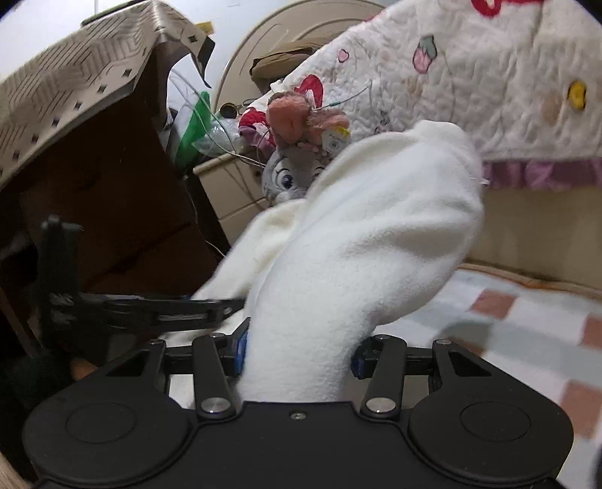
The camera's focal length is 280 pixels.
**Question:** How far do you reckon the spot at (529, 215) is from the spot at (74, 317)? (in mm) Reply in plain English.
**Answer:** distance from the spot at (529, 215) to the spot at (74, 317) is roughly 567 millimetres

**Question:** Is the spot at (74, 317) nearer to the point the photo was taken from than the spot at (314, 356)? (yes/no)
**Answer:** No.

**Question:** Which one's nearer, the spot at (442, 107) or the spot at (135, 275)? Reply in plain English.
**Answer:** Comparing how far the spot at (442, 107) and the spot at (135, 275) are from the camera, the nearer is the spot at (442, 107).

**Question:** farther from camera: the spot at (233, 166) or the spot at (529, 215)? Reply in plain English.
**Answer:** Measured from the camera, the farther of the spot at (233, 166) and the spot at (529, 215) is the spot at (233, 166).

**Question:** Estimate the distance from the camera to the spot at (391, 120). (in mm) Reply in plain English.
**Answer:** The distance between the lens and the spot at (391, 120) is 488 millimetres.

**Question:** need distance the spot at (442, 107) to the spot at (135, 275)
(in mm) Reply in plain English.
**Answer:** The spot at (135, 275) lies at a distance from the spot at (442, 107) of about 631 millimetres.

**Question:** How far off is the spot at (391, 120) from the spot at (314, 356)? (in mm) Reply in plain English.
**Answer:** The 3D distance between the spot at (314, 356) and the spot at (391, 120) comes to 532 millimetres.

